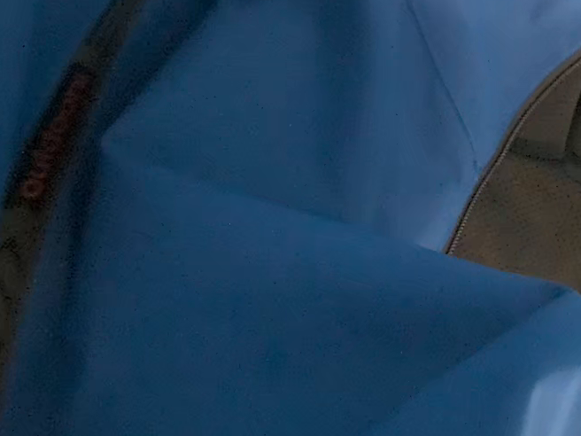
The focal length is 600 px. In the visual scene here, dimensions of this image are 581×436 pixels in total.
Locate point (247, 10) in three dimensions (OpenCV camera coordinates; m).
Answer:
(-0.010, -0.055, 0.181)

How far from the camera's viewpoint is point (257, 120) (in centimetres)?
18.7

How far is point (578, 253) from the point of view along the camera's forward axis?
28.7cm

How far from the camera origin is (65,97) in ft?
0.549

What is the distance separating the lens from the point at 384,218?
210 mm

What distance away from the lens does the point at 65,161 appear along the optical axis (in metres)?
0.173

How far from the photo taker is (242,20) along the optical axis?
18.1 centimetres

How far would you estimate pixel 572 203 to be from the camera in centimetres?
27.4

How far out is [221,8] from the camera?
17.7cm

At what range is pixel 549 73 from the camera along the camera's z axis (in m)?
0.238
